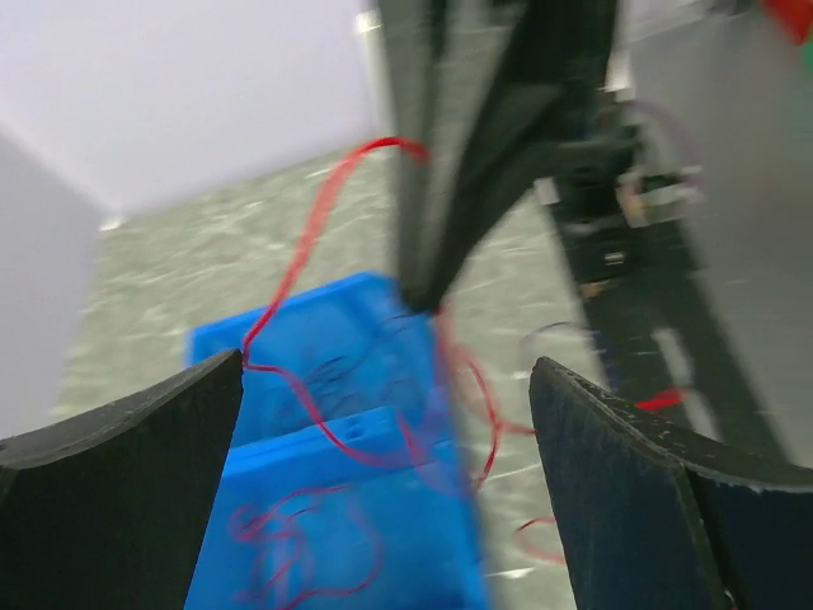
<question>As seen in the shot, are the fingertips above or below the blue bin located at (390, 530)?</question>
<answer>above</answer>
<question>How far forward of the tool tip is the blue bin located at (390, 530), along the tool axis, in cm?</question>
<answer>5.4cm</answer>
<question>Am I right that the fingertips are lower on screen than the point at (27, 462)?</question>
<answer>no</answer>
